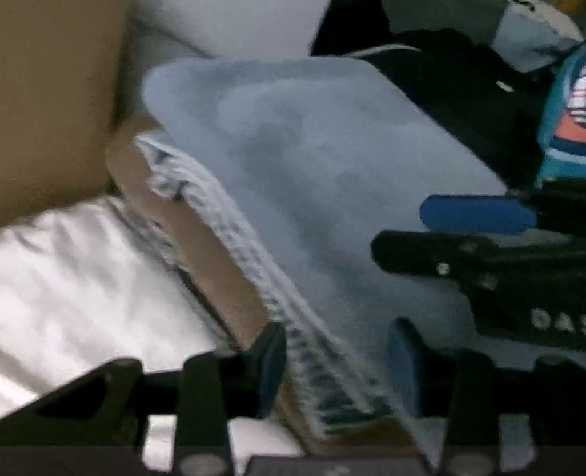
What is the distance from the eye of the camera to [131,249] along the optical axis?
295 mm

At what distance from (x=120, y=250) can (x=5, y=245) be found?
0.08 meters

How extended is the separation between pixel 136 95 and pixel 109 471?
287 millimetres

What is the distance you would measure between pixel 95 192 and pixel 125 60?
101 mm

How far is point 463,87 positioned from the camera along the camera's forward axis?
1.682 feet

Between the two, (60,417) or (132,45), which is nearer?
(60,417)

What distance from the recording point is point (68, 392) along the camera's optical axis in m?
0.08

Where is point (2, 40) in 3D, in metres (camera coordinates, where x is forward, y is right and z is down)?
(0.190, -0.157, -0.101)

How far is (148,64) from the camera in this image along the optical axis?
0.940 ft

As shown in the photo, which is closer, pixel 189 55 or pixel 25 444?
pixel 25 444

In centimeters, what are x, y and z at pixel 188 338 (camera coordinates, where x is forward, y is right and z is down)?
(28.1, -6.7, 6.4)

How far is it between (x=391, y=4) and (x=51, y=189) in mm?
527

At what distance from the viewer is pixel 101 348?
258 millimetres

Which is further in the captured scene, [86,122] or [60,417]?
[86,122]

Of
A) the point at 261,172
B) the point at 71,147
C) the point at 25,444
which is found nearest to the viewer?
the point at 25,444

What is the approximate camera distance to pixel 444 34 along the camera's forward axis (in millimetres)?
618

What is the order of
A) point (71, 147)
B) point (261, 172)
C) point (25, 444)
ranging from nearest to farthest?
point (25, 444), point (261, 172), point (71, 147)

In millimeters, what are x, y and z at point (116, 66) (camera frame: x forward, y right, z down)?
(243, -107, -99)

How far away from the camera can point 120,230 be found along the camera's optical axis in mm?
301

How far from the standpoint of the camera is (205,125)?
0.23 meters

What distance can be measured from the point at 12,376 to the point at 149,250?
0.417 ft

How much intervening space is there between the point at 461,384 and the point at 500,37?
80.2 cm

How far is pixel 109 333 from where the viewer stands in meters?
0.27
